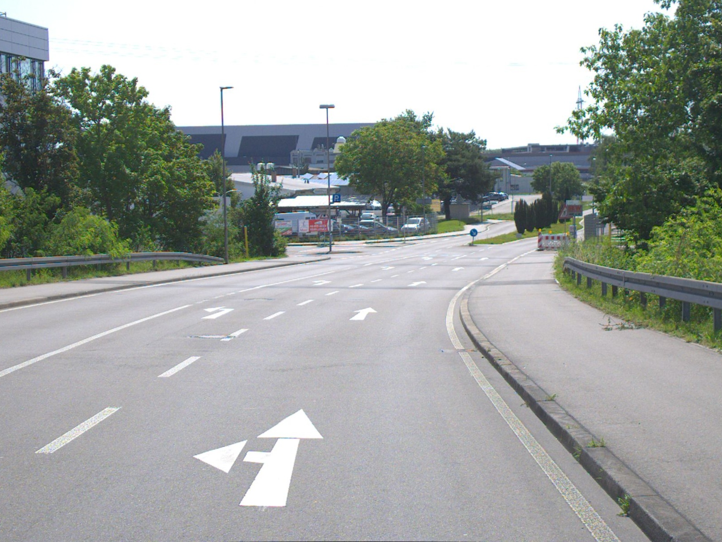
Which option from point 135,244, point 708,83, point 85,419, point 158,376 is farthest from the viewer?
point 135,244

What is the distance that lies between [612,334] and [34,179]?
3708 cm

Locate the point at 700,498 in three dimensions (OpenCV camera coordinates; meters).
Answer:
(1.84, 1.22, 8.40)

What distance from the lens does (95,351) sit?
777 inches

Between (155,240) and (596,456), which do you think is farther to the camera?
(155,240)

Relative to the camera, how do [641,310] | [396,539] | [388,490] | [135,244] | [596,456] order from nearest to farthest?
[396,539], [388,490], [596,456], [641,310], [135,244]

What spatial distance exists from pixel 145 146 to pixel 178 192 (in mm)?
4338

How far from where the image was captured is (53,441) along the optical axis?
11380 millimetres

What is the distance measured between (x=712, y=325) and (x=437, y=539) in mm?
13164

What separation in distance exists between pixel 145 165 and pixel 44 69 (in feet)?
27.9

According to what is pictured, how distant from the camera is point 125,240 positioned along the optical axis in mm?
54598

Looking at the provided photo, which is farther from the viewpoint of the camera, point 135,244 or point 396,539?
point 135,244

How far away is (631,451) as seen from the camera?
398 inches

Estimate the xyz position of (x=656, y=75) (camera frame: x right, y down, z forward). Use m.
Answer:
(7.42, -4.88, 38.91)

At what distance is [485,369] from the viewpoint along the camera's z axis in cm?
1754

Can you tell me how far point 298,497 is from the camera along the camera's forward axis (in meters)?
8.99

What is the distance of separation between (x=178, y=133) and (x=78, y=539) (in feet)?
207

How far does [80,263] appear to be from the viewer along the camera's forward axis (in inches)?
1940

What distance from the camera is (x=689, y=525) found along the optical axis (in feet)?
25.0

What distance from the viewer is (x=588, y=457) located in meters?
10.5

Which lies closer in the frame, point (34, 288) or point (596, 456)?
point (596, 456)

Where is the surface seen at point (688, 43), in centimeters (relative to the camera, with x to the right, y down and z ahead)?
(791, -545, 3738)

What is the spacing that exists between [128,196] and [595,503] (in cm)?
5784
